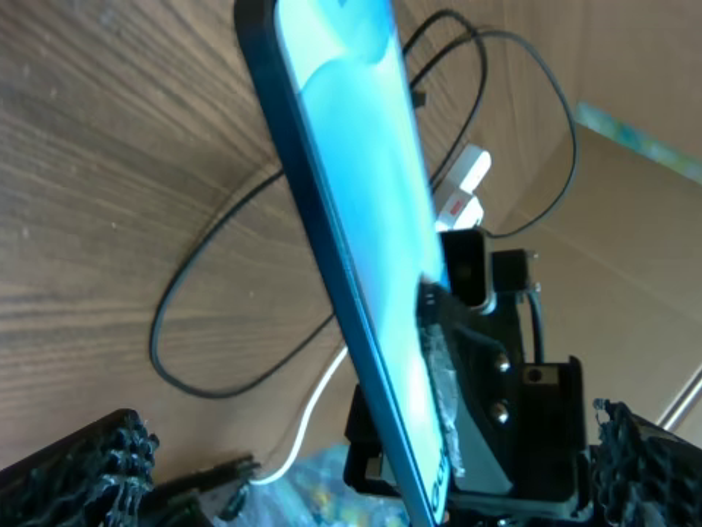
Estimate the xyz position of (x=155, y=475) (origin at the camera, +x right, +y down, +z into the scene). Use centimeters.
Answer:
(-18.8, 20.4, 46.8)

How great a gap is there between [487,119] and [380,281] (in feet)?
1.741

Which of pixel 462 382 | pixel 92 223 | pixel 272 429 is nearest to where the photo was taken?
pixel 462 382

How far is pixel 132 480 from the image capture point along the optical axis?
93 mm

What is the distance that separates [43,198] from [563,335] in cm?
87.3

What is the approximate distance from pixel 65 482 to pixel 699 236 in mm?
1025

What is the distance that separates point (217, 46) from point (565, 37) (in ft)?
1.817

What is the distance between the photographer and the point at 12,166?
0.698 ft

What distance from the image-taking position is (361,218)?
106 millimetres

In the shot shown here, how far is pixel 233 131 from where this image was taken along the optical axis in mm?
293

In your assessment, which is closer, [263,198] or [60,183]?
[60,183]

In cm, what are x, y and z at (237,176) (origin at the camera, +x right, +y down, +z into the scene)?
(-7.4, -5.7, 31.8)

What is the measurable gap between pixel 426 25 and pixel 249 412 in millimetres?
435

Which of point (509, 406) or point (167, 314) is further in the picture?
point (167, 314)

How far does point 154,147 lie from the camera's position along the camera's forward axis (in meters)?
0.259

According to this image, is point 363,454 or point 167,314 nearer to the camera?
point 363,454

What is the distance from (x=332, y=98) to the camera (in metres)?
0.096

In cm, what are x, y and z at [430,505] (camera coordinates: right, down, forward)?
(2.5, 7.4, 14.4)

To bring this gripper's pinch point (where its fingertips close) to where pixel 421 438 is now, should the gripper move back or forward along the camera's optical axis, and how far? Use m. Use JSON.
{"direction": "forward", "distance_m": 0.044}

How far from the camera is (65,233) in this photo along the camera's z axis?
9.82 inches

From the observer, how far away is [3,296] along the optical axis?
9.64 inches

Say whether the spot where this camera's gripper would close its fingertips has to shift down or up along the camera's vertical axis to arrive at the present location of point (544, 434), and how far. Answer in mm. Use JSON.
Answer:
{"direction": "down", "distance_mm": 35}

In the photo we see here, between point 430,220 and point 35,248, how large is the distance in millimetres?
199

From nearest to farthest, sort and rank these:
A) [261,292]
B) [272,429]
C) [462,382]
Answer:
[462,382] → [261,292] → [272,429]

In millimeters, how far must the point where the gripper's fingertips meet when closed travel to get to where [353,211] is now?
46

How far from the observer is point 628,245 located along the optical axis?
2.861 ft

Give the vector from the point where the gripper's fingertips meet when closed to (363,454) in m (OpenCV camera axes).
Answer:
(0.001, 0.052, 0.118)
